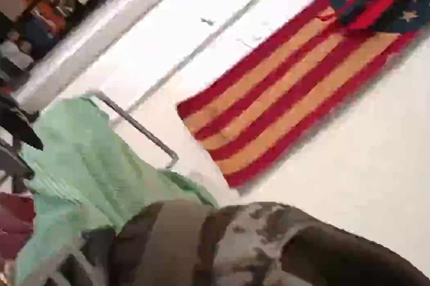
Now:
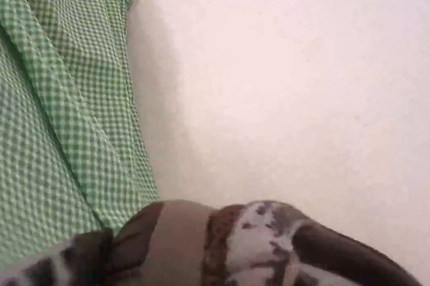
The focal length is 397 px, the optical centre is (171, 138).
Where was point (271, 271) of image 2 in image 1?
on the gripper
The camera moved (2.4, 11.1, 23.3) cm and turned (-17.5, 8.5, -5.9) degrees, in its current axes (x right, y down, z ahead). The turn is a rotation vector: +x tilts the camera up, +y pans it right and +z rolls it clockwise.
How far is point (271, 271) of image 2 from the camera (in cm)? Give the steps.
Same point in image 1: it moves with the camera, so can't triangulate
Depth by eye ≈ 9.7 cm
